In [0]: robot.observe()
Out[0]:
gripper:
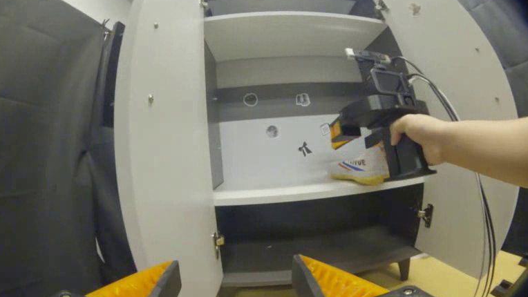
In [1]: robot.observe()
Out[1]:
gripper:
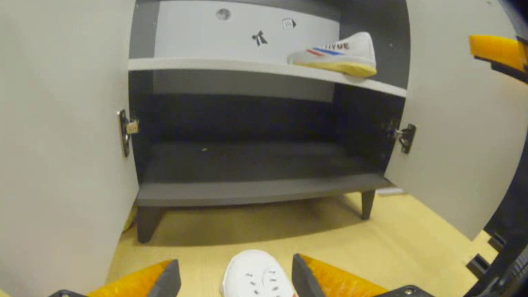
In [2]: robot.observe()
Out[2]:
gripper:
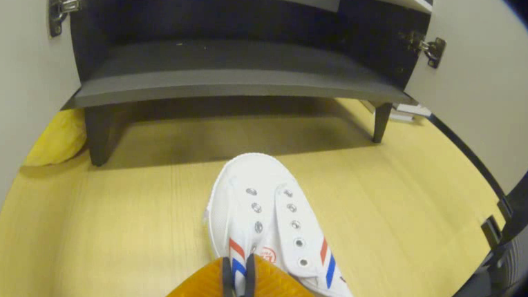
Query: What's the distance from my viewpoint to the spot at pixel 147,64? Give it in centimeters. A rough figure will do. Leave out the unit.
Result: 20
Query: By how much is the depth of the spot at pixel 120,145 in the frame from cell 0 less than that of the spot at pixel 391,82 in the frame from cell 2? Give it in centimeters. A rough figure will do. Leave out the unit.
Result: 19
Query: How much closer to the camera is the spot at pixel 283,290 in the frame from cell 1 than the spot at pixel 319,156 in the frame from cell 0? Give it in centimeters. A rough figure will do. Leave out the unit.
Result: 52
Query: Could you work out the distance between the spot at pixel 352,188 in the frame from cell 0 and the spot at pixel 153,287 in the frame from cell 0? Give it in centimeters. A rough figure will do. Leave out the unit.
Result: 35
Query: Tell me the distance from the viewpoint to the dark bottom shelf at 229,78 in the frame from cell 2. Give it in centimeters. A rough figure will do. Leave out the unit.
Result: 19
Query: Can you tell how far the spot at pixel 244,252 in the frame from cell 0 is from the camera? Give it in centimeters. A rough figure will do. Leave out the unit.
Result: 47
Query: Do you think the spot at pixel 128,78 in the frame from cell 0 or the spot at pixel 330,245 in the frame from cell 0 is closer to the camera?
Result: spot at pixel 128,78 in the frame from cell 0
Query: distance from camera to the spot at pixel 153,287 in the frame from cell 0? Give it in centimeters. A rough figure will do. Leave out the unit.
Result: 9
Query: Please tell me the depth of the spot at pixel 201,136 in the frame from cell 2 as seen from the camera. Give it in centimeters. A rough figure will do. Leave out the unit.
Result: 29
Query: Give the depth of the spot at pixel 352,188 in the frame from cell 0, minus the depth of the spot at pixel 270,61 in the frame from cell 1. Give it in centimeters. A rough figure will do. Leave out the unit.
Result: -23
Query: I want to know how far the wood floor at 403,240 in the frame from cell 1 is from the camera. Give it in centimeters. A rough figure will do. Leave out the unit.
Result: 35
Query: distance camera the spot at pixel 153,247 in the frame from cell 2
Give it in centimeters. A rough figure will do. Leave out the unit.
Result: 16
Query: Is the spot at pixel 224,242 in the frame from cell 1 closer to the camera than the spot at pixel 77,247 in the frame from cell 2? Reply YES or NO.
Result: NO
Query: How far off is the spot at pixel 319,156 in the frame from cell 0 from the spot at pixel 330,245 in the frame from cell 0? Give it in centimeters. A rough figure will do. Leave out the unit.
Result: 35
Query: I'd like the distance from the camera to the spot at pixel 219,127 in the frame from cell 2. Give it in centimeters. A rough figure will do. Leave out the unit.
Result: 31
